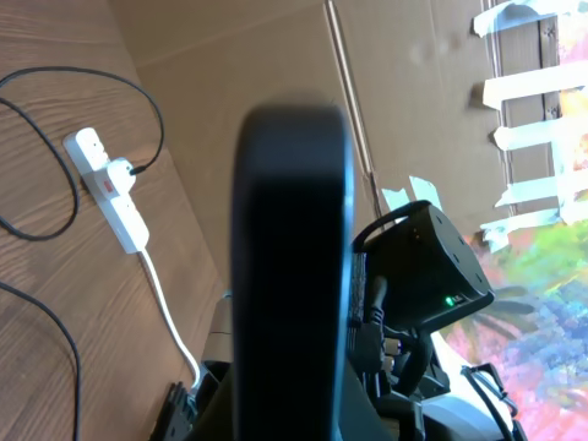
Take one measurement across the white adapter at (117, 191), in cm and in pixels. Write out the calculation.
Actual span ≈ 20.5 cm
Edge pixels: (82, 130), (147, 241)
Span in pixels = sqrt((147 - 82)^2 + (241 - 130)^2) = 129 px
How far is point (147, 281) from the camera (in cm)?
69.6
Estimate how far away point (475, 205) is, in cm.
96.5
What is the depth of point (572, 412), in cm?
121.2
